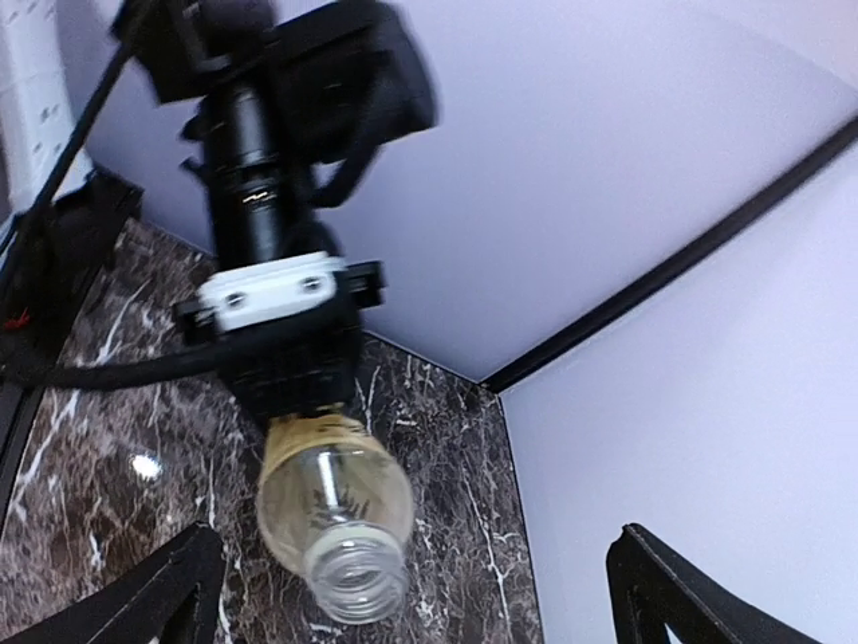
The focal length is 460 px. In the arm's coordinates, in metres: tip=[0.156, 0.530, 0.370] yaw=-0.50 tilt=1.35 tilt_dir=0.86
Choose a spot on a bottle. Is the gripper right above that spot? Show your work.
Bottle: at (335, 502)
Where the gripper would land: (322, 584)
Offset right in the image: about 0.002 m
Offset up in the image: about 0.028 m
Image right, in the arm's axes = (cos(yaw), sin(yaw)) = (cos(-0.50), sin(-0.50)) = (0.878, -0.479)
Image up, in the arm's axes = (-sin(yaw), cos(yaw)) = (0.479, 0.878)
Move = offset right * image right + offset up * image up = 0.002 * (0.878, -0.479) + 0.028 * (0.479, 0.878) = (0.015, 0.024) m
New position = tip + move = (0.156, 0.530) + (0.015, 0.024) = (0.171, 0.554) m
Length of the move = sqrt(0.015^2 + 0.024^2) = 0.028 m
Lined up (within 0.02 m)? 0.028 >= 0.02, so no
